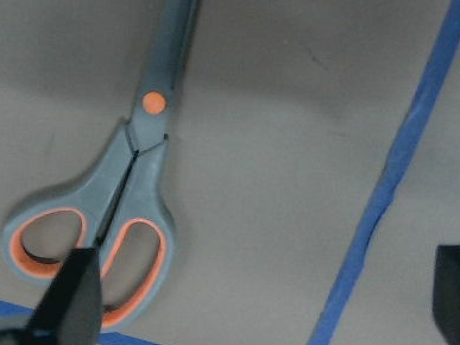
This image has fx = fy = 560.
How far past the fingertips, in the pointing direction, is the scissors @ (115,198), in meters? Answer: 0.091 m
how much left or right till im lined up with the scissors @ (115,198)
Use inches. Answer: left 2.5 in
